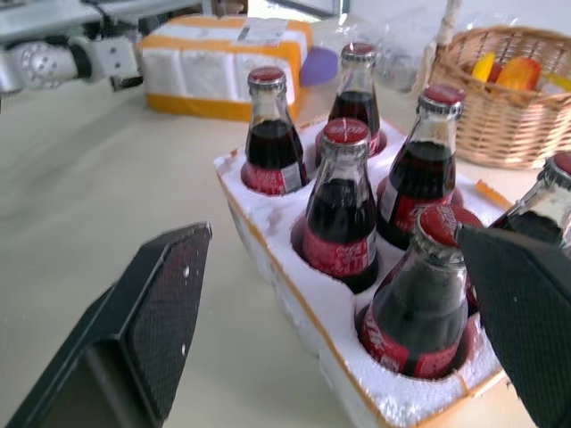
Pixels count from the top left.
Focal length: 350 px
Q: the depth at the taped box seen at (x=224, y=68)? (Unit: centimetres) Answer in JSON.
A: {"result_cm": 50.3}
Q: the depth at the spot at pixel (x=500, y=90)? (Unit: centimetres) Answer in JSON.
A: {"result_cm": 37.7}
Q: the depth at the spot at pixel (x=447, y=45)? (Unit: centimetres) Answer in JSON.
A: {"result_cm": 50.2}
Q: the depth at the spot at pixel (x=507, y=260)? (Unit: centimetres) Answer in JSON.
A: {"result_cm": 7.7}
Q: the depth at the spot at pixel (x=185, y=268)? (Unit: centimetres) Answer in JSON.
A: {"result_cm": 8.1}
Q: the depth at the spot at pixel (x=250, y=129)? (Unit: centimetres) Answer in JSON.
A: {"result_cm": 27.3}
Q: I'd like the distance from the camera to the spot at pixel (x=531, y=317). (Unit: centimetres) Answer in JSON.
A: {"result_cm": 6.9}
Q: Distance between the taped box seen at (x=224, y=68) and the spot at pixel (x=103, y=163) please
(Unit: centimetres) Answer in JSON.
A: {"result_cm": 22.1}
